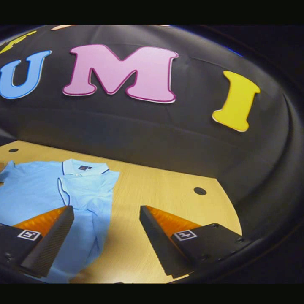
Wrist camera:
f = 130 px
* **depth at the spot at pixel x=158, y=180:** 49.1 cm
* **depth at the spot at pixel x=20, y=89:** 26.2 cm
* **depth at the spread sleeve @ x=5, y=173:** 19.5 cm
